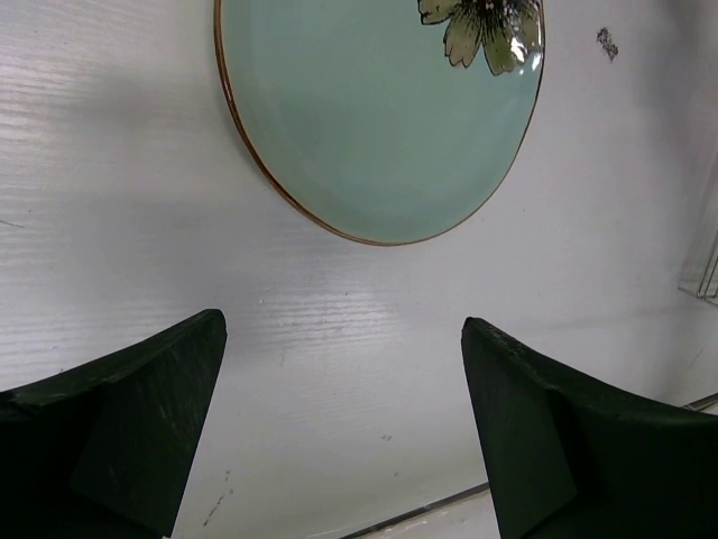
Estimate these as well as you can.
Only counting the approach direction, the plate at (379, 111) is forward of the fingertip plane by 146 millimeters.
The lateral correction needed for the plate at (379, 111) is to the right.
